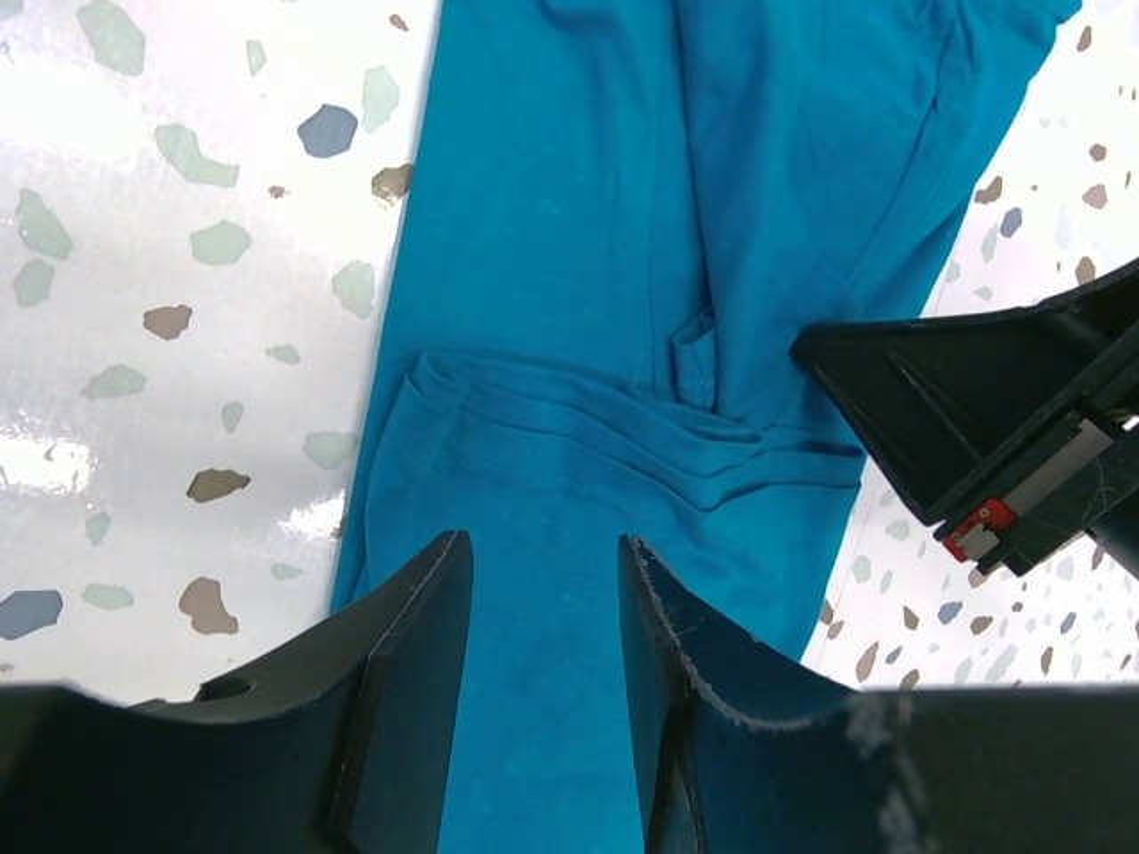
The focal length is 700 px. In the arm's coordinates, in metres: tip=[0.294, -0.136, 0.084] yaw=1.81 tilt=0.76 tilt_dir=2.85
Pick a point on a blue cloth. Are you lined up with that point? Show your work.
Blue cloth: at (662, 185)
Spot straight below the gripper: (451, 469)
Error right in the picture ≈ 0.073 m
Error up in the picture ≈ 0.087 m
Picture right, in the arm's axes = (cos(yaw), sin(yaw)) = (cos(1.81), sin(1.81)) = (-0.237, 0.972)
Picture up, in the arm's axes = (-sin(yaw), cos(yaw)) = (-0.972, -0.237)
Move = error right × picture right + error up × picture up = 0.073 × (-0.237, 0.972) + 0.087 × (-0.972, -0.237) = (-0.102, 0.050) m
Target = tip + move = (0.294, -0.136) + (-0.102, 0.050) = (0.192, -0.086) m
Distance to move = √((-0.102)² + 0.050²) = 0.114 m
Lined up (within 0.02 m)? 0.114 ≥ 0.02, so no
